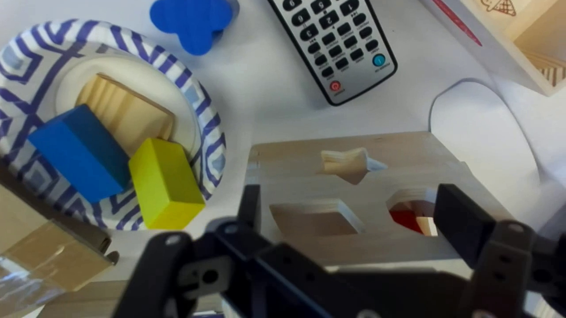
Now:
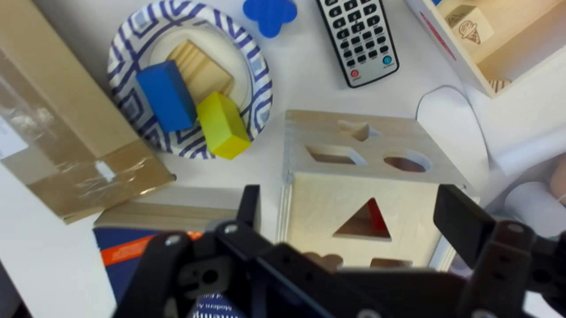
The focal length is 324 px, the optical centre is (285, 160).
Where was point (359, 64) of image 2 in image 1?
[340, 71]
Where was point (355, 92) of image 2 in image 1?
[340, 109]
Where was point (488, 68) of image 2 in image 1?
[529, 48]
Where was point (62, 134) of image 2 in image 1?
out of view
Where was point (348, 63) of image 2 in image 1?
[324, 73]
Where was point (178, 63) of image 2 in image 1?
[93, 106]
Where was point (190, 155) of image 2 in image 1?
[131, 227]
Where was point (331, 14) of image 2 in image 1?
[287, 6]
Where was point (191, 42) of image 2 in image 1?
[103, 75]
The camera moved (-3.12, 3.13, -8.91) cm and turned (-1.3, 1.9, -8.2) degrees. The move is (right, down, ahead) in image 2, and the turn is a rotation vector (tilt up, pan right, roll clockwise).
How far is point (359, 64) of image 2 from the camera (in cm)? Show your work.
Match in image 1: (340, 71)
Lens distortion: small
Without the rotation = (340, 71) rotated by (1.3, -1.9, 8.2) degrees = (342, 72)
Shift in x = 342 - 359 = -17 px
Pixels from centre = 342 - 285 = 57 px
Depth = (focal length * move right - pixels from centre * move ahead) / shift = (324 * (-3.12) - 57 * (-8.91)) / (-17) = (-1010.88 - (-507.87)) / (-17) = -503.01 / (-17) = 29.6 cm
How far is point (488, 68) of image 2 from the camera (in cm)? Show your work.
Match in image 1: (529, 48)
Lens distortion: small
Without the rotation = (529, 48) rotated by (1.3, -1.9, 8.2) degrees = (528, 77)
Shift in x = 528 - 488 = 40 px
Pixels from centre = 528 - 285 = 243 px
Depth = (focal length * move right - pixels from centre * move ahead) / shift = (324 * (-3.12) - 243 * (-8.91)) / 40 = (-1010.88 - (-2165.13)) / 40 = 1154.25 / 40 = 28.9 cm
